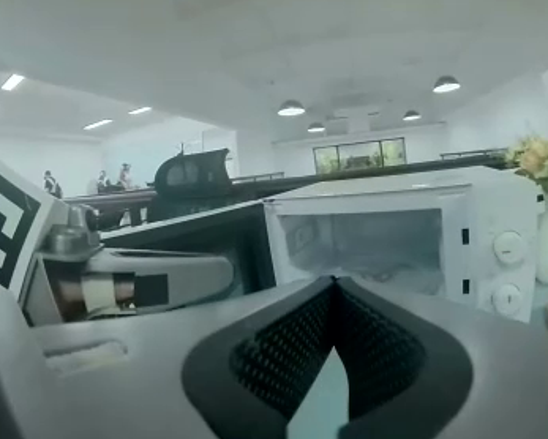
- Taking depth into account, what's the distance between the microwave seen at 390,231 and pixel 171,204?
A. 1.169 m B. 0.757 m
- B
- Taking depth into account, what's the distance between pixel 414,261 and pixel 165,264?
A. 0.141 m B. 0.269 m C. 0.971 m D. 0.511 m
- D
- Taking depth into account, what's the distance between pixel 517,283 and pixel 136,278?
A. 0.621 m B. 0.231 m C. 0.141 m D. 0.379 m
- D
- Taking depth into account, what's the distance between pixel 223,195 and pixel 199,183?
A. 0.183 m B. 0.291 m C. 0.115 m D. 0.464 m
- C
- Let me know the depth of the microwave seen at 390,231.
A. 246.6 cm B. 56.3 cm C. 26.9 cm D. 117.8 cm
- B
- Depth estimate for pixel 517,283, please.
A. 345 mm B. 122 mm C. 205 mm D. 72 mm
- C
